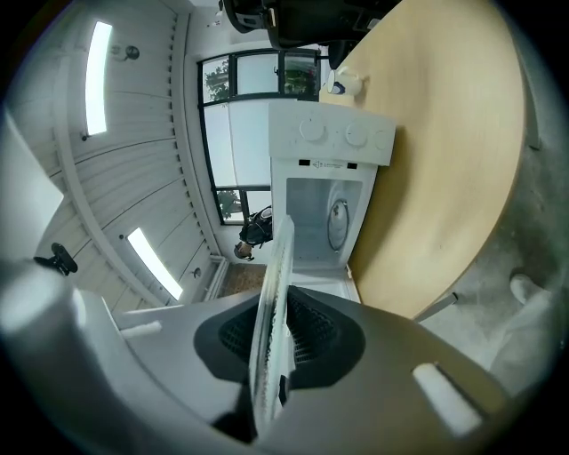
[INFO] depth order point (387, 275) vs point (164, 247) - farther: point (164, 247)
[INFO] depth order point (304, 251) vs point (340, 120) - farther: point (304, 251)
[INFO] depth order point (187, 249) vs point (387, 168) - farther: point (187, 249)
[INFO] depth at point (186, 251) (centimetres): 204.6
